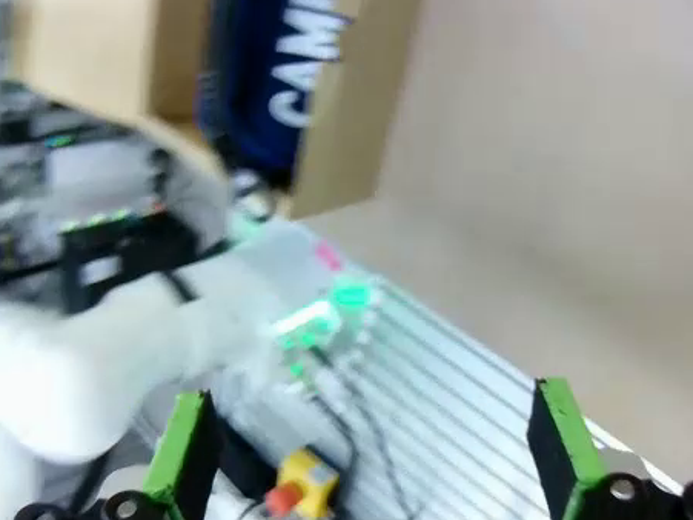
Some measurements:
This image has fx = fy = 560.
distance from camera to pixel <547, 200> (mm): 329
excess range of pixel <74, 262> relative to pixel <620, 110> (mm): 1494
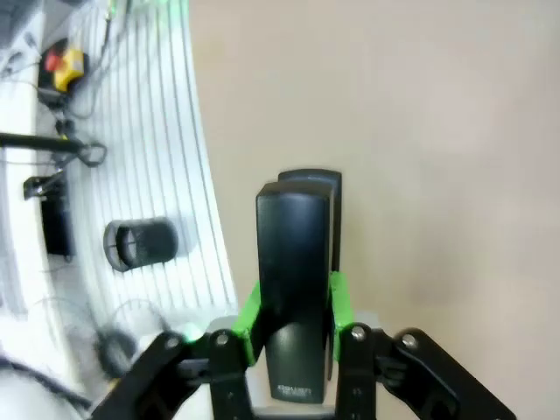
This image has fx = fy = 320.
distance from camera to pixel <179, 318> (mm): 520
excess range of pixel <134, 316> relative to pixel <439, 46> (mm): 339
